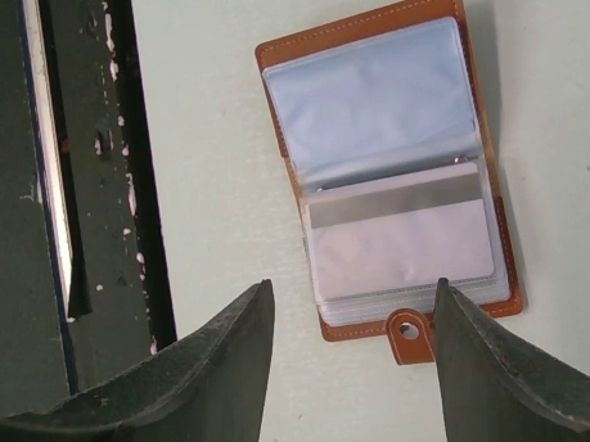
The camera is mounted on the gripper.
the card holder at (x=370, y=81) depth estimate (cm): 25.9
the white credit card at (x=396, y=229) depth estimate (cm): 26.8
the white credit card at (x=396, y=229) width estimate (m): 0.054
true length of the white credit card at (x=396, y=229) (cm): 8.9
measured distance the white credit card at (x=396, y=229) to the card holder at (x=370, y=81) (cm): 7.1
